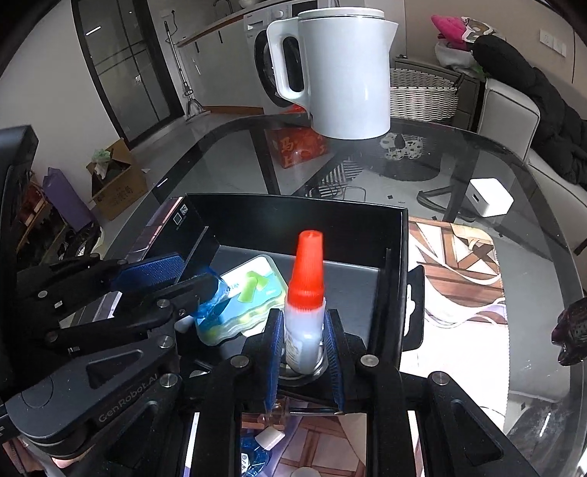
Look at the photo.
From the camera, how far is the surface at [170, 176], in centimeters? 38.9 cm
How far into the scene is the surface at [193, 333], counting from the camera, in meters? 0.164 m
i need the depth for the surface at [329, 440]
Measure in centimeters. 11.4 cm
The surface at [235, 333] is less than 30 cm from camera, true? Yes
